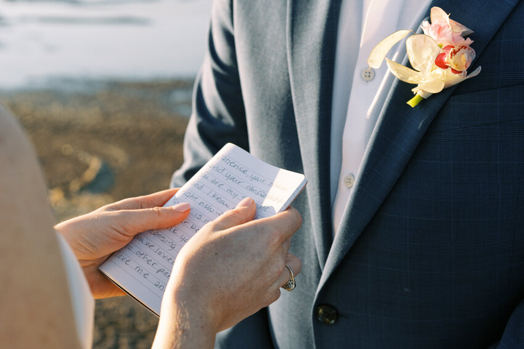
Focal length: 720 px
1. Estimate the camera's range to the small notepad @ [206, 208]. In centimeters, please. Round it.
46 centimeters.
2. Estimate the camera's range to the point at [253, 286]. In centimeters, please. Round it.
43 centimeters.
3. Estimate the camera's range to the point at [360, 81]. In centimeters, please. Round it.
48 centimeters.
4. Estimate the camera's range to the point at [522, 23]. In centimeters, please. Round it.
42 centimeters.
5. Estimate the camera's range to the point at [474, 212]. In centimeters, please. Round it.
44 centimeters.
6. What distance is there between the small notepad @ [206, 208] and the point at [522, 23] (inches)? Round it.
9 inches.
